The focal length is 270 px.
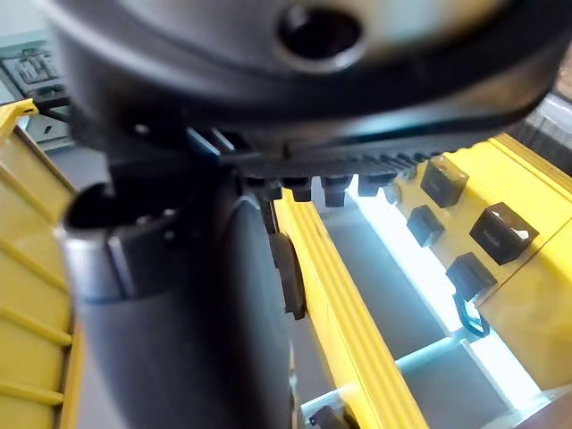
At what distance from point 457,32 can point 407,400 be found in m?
0.351

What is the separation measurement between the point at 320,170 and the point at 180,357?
53 mm

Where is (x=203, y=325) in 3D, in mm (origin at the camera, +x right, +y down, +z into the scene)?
(-16, 20, 51)

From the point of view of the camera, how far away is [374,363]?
31.5 cm

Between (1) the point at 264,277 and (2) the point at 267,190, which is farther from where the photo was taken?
(2) the point at 267,190

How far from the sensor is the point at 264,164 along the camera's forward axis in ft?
0.219

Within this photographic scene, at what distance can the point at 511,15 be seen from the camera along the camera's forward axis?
1.66 inches

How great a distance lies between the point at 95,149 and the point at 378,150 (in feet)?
0.202

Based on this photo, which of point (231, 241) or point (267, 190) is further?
point (267, 190)

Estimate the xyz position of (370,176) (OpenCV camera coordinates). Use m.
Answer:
(0.027, -0.015, 0.092)

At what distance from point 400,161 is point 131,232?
0.060 m

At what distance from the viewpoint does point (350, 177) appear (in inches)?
4.26

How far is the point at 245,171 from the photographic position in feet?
0.229

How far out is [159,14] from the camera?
0.042 meters

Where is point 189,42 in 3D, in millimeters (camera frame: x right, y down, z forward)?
(-16, -29, 44)

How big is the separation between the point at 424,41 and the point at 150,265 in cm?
5.8

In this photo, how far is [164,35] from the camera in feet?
0.143

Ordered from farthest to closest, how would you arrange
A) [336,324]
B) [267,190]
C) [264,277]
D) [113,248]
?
1. [336,324]
2. [267,190]
3. [264,277]
4. [113,248]

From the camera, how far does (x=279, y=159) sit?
0.064 meters

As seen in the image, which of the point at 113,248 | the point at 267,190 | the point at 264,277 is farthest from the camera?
the point at 267,190

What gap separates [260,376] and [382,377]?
0.989 ft

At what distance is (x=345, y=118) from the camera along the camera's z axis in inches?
2.00
